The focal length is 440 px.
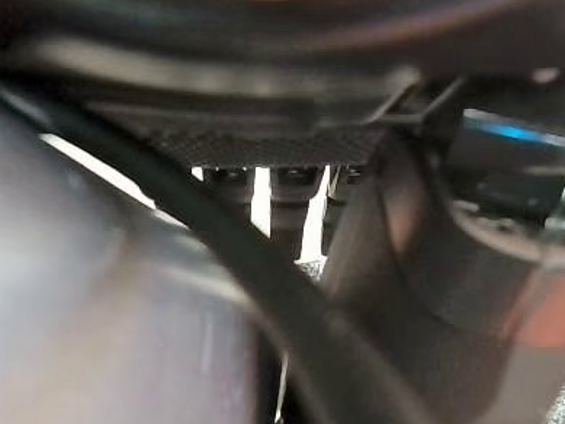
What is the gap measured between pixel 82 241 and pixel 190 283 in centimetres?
1.7

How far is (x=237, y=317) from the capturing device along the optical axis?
0.07m

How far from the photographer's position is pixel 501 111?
63mm

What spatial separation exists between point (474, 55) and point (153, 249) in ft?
0.16

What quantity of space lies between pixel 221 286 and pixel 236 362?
0.01 metres

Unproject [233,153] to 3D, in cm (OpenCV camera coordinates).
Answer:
(-0.9, -1.0, 7.9)

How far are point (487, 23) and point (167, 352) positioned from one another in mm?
59

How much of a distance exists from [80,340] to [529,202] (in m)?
0.06

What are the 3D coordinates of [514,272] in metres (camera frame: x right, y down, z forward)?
(0.028, 0.007, 0.054)

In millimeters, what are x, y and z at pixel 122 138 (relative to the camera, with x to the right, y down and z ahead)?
(-24, -10, 66)

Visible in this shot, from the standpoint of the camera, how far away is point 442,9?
0.05m

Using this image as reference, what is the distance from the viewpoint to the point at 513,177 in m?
0.06

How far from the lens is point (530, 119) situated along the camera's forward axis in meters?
0.06

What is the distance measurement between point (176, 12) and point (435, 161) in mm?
37

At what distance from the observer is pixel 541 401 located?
0.06 metres

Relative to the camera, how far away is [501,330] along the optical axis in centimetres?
5.6

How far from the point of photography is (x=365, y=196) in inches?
2.73

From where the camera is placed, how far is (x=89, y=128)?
6.5cm
